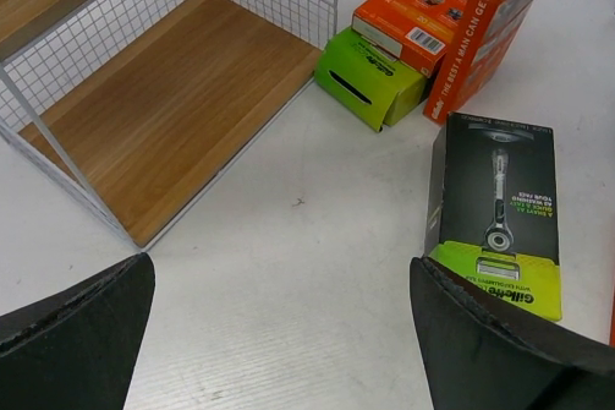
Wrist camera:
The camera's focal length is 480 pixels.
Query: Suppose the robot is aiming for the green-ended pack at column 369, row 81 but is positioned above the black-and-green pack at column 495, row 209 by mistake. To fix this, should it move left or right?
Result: left
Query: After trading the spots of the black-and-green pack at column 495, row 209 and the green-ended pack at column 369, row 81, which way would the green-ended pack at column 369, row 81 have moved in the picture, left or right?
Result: right
